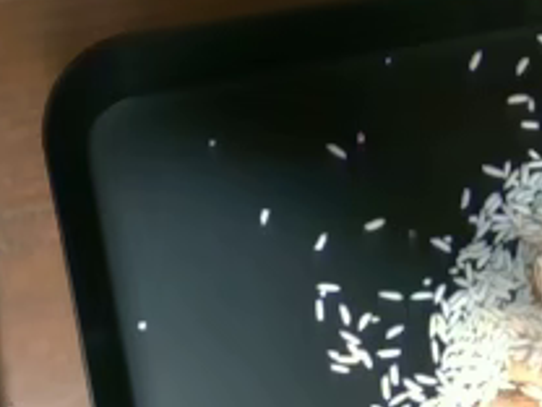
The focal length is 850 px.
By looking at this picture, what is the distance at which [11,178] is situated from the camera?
247mm

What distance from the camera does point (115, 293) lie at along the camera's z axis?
248 mm

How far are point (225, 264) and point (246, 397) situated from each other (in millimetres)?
40

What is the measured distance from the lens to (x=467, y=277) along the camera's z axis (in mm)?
265

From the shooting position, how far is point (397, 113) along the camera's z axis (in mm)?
265

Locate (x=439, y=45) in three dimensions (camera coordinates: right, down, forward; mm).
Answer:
(51, -49, 269)

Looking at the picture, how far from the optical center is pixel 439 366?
0.262m

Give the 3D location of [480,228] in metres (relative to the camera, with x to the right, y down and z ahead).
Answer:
(0.062, 0.007, 0.267)

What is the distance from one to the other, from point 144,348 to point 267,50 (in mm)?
96

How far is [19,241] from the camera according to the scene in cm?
24.6

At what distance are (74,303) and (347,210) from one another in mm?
86

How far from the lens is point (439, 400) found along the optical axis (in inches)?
10.28

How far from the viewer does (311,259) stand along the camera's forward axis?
0.258 m

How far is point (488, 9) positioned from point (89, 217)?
0.452 feet

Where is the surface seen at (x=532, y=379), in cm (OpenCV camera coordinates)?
(7.7, 5.2, 26.6)

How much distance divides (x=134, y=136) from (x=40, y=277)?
0.051 m

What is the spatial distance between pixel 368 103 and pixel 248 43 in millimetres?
41

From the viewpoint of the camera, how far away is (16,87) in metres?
0.248
